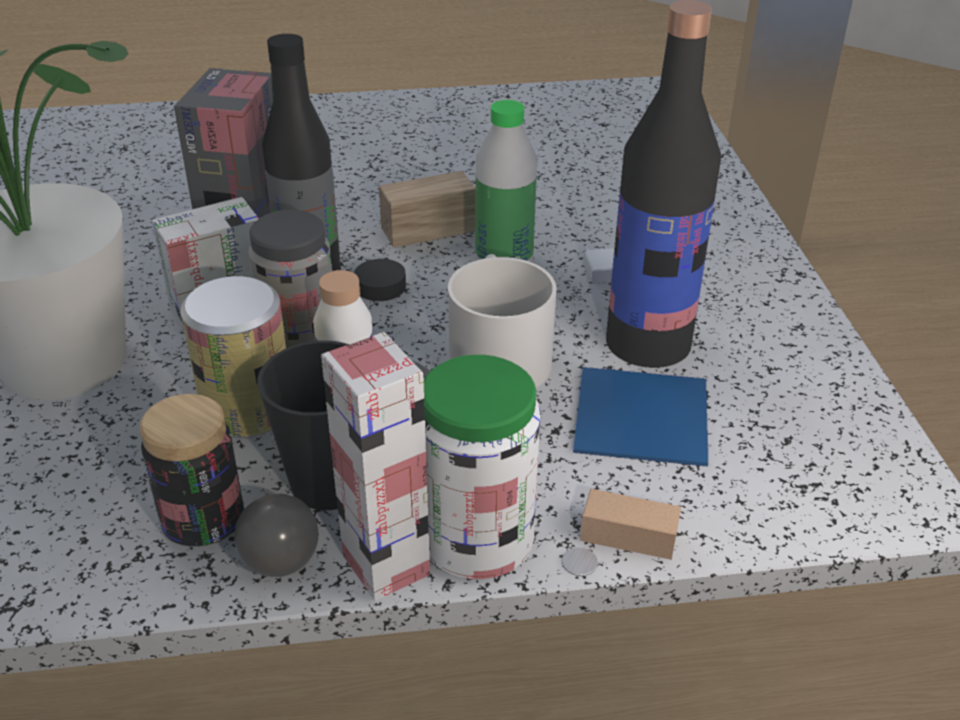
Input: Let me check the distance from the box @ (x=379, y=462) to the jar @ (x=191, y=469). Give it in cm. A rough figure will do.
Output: 14
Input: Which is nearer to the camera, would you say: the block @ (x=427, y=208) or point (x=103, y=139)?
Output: block @ (x=427, y=208)
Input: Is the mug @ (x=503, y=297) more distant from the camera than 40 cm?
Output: Yes
